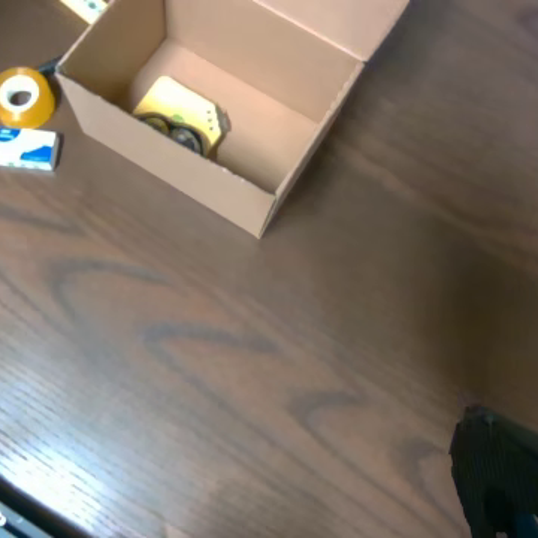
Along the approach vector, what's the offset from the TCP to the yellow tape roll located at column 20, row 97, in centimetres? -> 39.9 centimetres
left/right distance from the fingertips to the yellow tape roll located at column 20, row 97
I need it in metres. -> 0.182 metres left
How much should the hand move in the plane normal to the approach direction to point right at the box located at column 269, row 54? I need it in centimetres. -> 4.6 centimetres right, 6.5 centimetres up
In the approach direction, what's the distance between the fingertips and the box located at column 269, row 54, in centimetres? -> 38.9 centimetres
